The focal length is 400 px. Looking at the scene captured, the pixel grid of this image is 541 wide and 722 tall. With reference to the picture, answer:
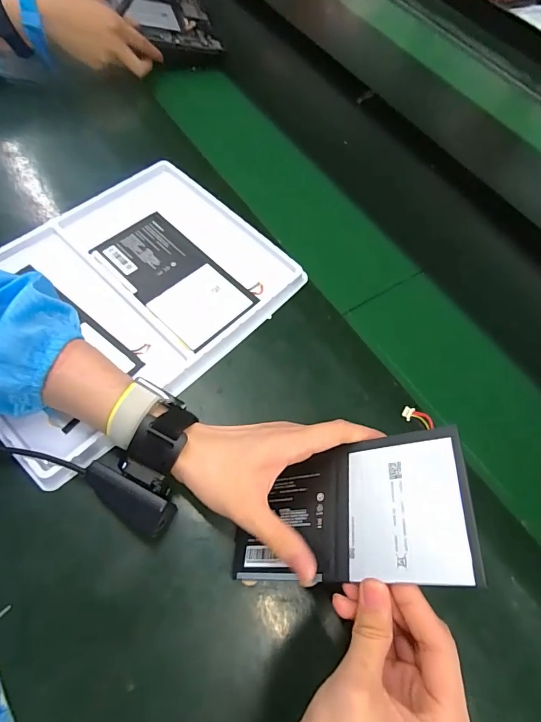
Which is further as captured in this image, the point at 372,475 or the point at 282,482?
the point at 282,482

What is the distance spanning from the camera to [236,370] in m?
0.390

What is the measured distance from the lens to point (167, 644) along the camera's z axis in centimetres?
28.7

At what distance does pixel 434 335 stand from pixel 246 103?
1.455 ft

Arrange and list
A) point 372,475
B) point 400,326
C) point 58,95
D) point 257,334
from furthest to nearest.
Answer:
point 58,95 > point 400,326 > point 257,334 > point 372,475

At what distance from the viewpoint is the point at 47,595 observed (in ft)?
0.952

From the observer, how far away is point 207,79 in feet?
2.043

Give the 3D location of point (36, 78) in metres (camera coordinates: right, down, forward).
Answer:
(-0.328, -0.395, 0.556)

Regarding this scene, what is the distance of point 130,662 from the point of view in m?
0.279

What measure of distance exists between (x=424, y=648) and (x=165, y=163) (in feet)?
1.723

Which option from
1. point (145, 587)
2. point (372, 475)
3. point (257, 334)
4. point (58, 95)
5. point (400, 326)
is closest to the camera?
point (372, 475)

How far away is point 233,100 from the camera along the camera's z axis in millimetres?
597

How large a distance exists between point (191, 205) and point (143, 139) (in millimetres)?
175

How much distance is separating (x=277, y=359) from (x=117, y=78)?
0.491m

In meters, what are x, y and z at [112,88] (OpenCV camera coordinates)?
(-0.227, -0.391, 0.571)

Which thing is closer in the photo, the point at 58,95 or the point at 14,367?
the point at 14,367

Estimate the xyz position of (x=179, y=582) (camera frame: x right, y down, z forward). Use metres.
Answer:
(-0.070, 0.171, 0.306)

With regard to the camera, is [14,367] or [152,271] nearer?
[14,367]

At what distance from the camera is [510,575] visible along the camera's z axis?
0.324m

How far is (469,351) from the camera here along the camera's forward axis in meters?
0.462

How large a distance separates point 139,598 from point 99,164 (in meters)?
0.549

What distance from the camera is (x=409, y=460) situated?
0.261m

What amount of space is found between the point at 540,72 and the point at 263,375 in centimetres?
96.1
